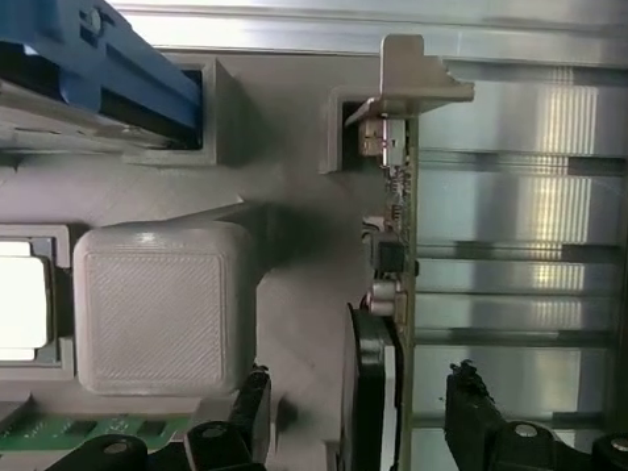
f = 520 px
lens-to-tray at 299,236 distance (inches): 9
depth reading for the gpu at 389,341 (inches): 6
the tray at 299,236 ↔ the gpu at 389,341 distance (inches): 3
